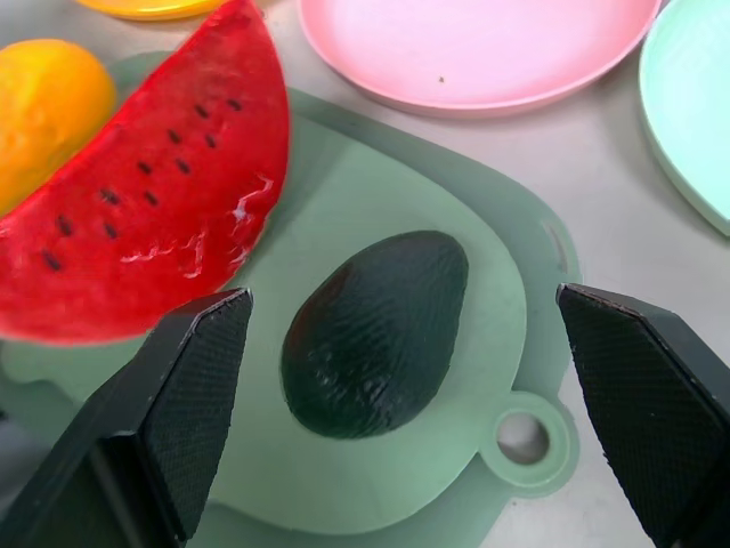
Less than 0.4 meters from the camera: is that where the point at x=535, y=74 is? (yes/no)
Yes

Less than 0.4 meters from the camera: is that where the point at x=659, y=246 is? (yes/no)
Yes

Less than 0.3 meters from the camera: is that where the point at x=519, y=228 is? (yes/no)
Yes

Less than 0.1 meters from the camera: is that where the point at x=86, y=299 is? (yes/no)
No

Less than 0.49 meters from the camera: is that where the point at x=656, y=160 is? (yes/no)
Yes

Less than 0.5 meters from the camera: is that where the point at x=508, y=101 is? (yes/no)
Yes

